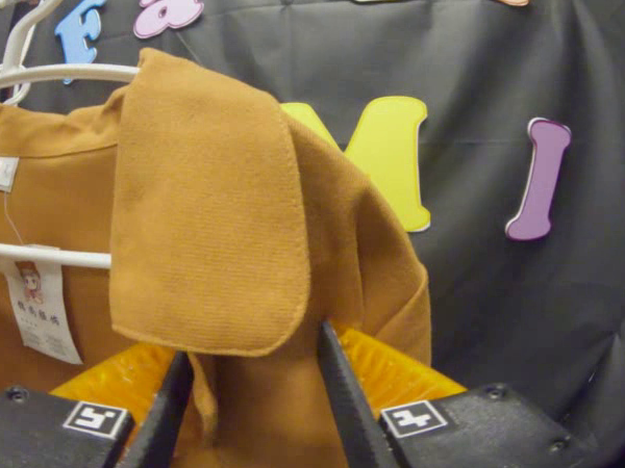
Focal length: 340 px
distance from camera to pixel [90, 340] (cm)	14.7
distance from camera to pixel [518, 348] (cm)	63.2
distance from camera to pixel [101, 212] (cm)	12.6
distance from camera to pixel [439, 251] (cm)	61.8
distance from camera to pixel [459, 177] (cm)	59.4
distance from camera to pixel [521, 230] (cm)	59.8
